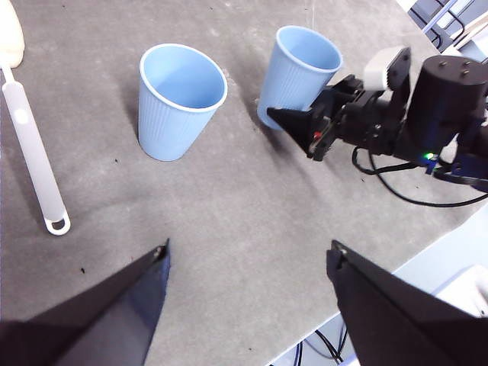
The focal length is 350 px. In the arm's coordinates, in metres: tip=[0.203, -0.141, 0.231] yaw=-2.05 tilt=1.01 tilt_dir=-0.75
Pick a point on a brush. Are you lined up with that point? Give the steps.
Brush: at (30, 152)
Where the gripper would land if it went straight down: (152, 348)
Gap right in the image: about -0.139 m
Gap up in the image: about 0.155 m
Image right, in the arm's axes = (cos(yaw), sin(yaw)) = (cos(-2.05), sin(-2.05)) = (-0.461, -0.887)
Image up, in the arm's axes = (-sin(yaw), cos(yaw)) = (0.887, -0.461)
Move = gap right * image right + gap up * image up = -0.139 * (-0.461, -0.887) + 0.155 * (0.887, -0.461) = (0.202, 0.052) m
Target = tip + move = (0.203, -0.141) + (0.202, 0.052) = (0.405, -0.089) m
Length of the move = sqrt(0.202^2 + 0.052^2) = 0.209 m
Lined up (within 0.02 m)? 0.209 >= 0.02, so no
